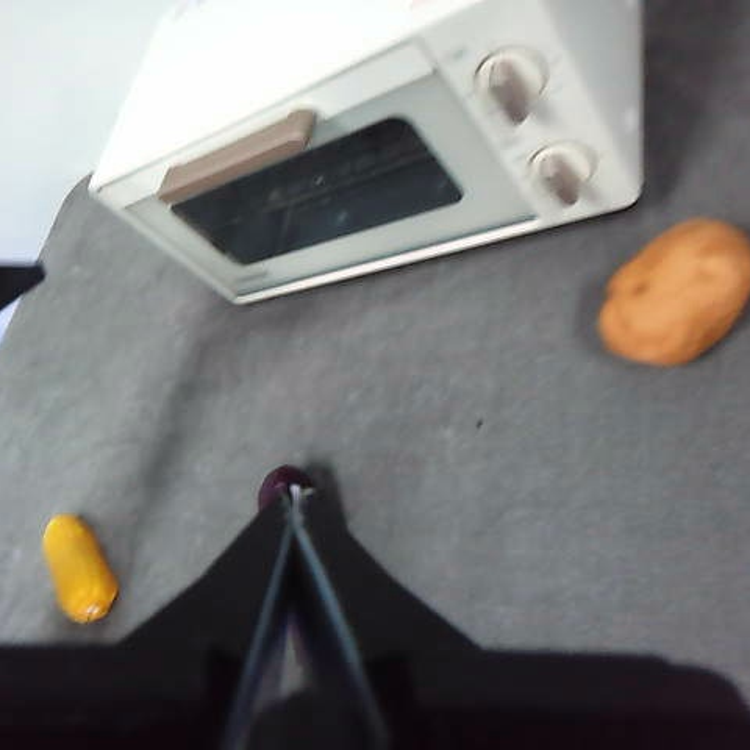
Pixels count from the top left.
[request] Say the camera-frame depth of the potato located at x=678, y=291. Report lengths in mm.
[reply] I'd say 380 millimeters.
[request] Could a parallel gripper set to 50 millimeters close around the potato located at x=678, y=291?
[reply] no
